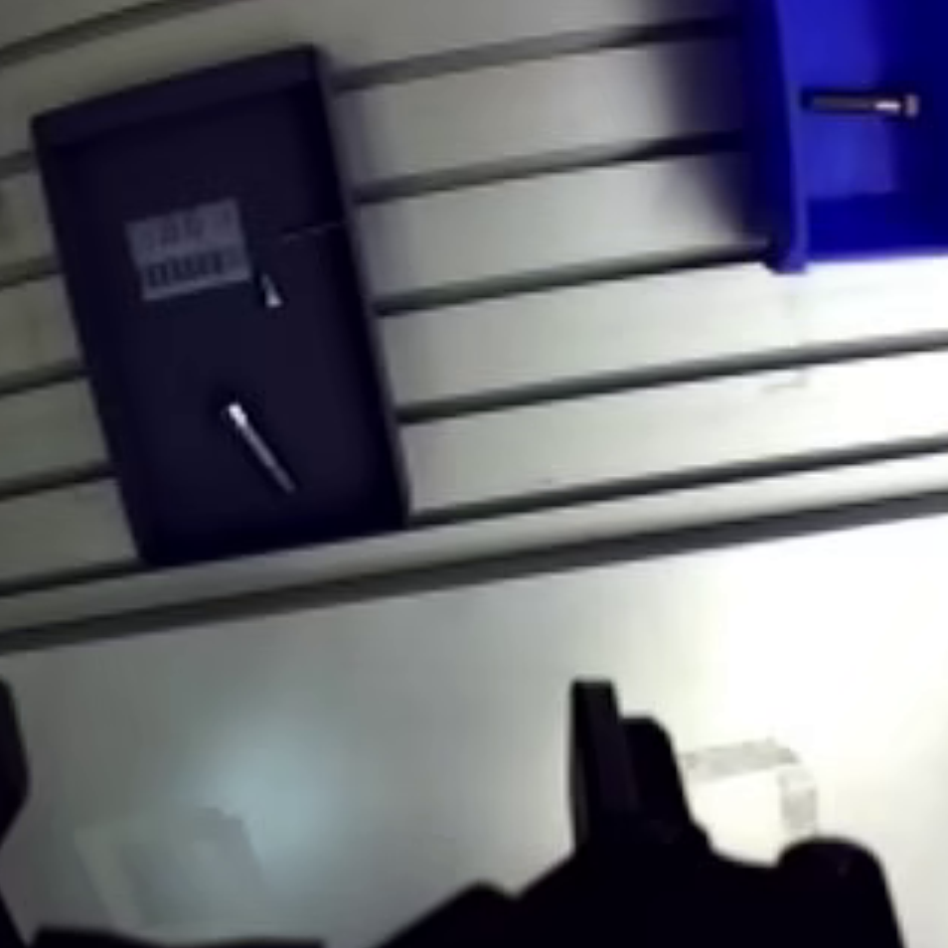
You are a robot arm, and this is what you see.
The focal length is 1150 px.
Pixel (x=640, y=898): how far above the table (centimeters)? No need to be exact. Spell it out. Forty centimetres
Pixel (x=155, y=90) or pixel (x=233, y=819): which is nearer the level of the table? Pixel (x=233, y=819)
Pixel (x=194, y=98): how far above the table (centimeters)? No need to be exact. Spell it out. Three centimetres
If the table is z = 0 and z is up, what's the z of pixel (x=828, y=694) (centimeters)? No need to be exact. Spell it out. Zero centimetres
